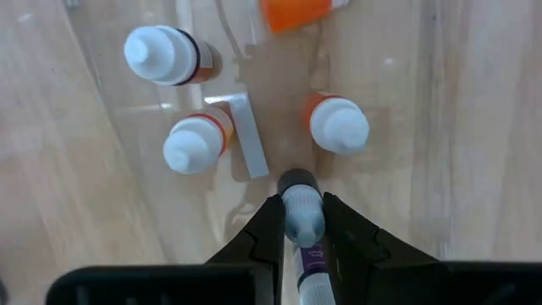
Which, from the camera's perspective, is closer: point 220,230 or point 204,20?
point 204,20

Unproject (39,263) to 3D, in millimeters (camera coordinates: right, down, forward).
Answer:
(-113, 52, 131)

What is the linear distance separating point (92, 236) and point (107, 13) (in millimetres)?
97

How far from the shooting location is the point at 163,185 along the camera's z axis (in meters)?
0.12

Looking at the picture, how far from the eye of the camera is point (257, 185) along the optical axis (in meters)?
0.12

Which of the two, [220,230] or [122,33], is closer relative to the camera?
[122,33]

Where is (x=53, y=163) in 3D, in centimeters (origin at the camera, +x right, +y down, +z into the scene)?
(-9.4, 0.3, 11.6)

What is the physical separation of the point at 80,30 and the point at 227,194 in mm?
84

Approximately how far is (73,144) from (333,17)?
4.55 inches

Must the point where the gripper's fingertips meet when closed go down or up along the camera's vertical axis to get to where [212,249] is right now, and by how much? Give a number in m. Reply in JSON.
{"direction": "down", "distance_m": 0.025}

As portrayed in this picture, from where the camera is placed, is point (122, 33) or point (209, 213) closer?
point (122, 33)

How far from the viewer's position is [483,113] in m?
0.11

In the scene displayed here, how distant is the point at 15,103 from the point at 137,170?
0.174ft

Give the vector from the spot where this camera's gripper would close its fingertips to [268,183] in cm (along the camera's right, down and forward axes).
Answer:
(-1.2, -0.7, 0.9)

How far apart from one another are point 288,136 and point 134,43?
0.06 metres

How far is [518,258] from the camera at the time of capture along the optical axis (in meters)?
0.13

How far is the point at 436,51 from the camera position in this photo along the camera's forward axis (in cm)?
10.2

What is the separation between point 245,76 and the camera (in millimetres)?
105

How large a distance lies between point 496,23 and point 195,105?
116 mm

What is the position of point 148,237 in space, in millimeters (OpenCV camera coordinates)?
(-58, 38, 127)

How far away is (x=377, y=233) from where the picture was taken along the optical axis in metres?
0.07

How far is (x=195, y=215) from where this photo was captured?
0.404 ft

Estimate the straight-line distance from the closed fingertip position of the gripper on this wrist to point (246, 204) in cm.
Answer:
2.5

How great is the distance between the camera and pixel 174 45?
0.07m

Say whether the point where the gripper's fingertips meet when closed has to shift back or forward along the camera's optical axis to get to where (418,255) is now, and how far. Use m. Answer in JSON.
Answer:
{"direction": "back", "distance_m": 0.049}
